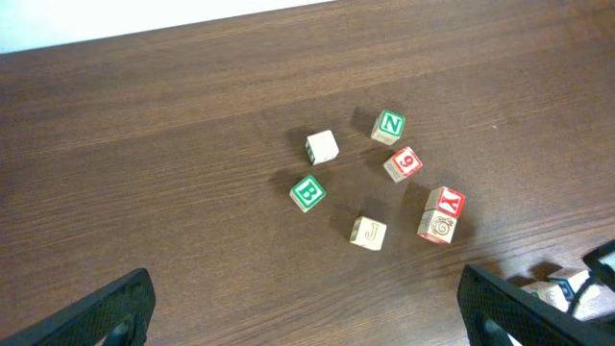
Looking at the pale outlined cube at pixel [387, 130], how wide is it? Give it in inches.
1.4 inches
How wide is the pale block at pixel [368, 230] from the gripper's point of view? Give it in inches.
1.4 inches
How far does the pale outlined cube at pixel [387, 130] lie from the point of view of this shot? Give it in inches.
15.5 inches
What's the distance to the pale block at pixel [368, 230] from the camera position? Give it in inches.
14.1 inches
